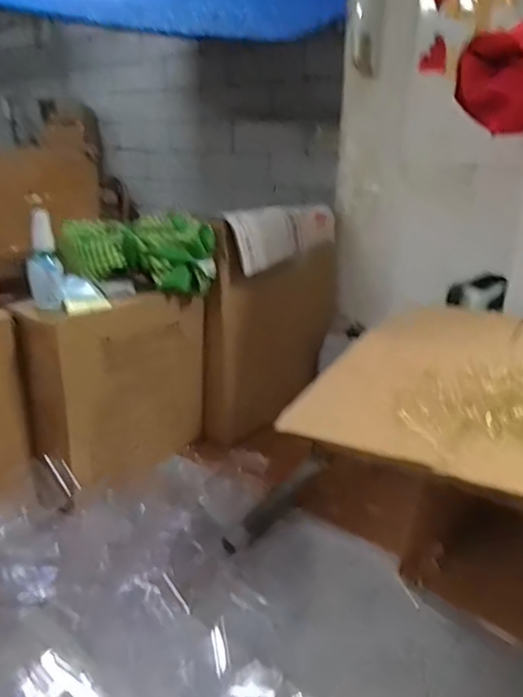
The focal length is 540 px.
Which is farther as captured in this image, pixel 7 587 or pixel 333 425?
pixel 7 587

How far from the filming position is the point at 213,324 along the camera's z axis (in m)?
0.862

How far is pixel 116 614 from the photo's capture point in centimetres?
54.9

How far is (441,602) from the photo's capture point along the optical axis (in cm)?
60.2

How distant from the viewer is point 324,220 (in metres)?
1.021

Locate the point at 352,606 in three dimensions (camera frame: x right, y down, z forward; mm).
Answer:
(97, 277, 580)

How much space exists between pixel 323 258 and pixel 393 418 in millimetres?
527

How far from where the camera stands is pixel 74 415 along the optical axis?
71.0cm

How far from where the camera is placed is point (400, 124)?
989 mm

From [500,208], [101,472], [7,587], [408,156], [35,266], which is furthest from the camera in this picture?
[408,156]

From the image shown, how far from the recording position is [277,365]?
957 millimetres

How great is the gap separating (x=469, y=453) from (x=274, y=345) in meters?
0.510

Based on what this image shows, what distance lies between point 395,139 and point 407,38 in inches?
6.44

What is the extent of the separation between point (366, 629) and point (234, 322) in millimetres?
478

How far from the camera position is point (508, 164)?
0.853 meters

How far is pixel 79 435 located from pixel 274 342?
0.363 metres

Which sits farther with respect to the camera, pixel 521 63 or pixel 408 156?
pixel 408 156

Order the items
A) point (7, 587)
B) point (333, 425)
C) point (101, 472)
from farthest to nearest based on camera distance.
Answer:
point (101, 472) > point (7, 587) > point (333, 425)

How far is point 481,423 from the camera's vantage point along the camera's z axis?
1.627 ft

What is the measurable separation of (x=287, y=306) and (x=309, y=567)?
0.447 m

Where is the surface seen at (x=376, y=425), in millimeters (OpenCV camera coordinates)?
(108, 72, 506)

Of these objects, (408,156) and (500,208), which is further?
(408,156)

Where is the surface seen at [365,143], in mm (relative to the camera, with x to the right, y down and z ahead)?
(195, -385, 1017)
